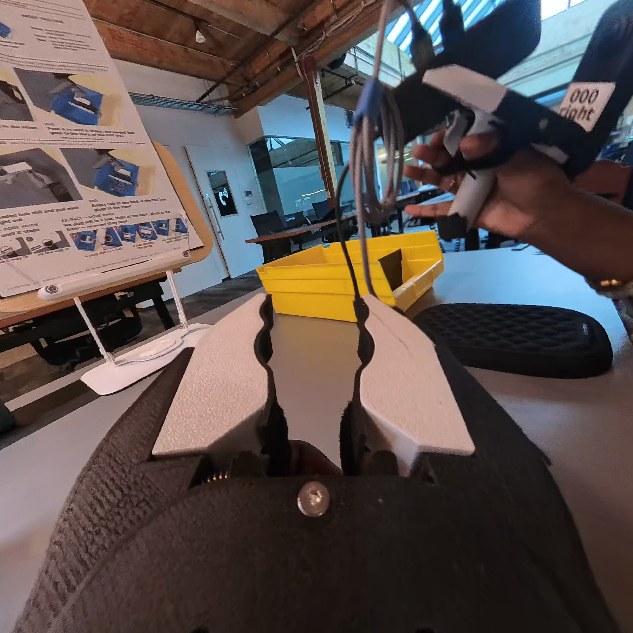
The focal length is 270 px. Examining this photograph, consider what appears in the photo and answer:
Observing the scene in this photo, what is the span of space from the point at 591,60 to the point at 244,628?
1.245 feet

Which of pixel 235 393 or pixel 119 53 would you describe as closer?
pixel 235 393

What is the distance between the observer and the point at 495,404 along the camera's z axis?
2.87 inches

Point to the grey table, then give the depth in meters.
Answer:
(548, 428), 0.190 meters

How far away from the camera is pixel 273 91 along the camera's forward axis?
458.7cm

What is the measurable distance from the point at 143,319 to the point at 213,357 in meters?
4.390

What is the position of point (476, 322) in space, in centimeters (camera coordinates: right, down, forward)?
(18.6, 0.7, 30.8)

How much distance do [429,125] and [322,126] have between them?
5.087m

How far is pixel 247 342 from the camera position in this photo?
0.094 metres

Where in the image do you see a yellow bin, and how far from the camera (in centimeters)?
(325,287), 43.1 centimeters

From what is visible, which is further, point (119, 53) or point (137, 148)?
point (119, 53)

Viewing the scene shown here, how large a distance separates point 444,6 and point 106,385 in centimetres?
60.6

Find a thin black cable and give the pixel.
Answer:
(345, 249)

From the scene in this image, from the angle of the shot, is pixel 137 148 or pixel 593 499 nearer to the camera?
pixel 593 499

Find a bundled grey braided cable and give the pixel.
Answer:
[373,154]

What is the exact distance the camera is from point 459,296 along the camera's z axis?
437mm

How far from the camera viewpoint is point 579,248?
0.235 metres

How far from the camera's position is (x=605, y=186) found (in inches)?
57.29

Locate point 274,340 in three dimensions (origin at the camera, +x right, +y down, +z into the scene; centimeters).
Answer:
(-6.9, 4.0, 43.7)

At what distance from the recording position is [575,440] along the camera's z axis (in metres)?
0.178

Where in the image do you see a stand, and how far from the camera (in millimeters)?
[109,378], 433 millimeters

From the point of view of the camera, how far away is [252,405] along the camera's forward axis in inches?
2.82
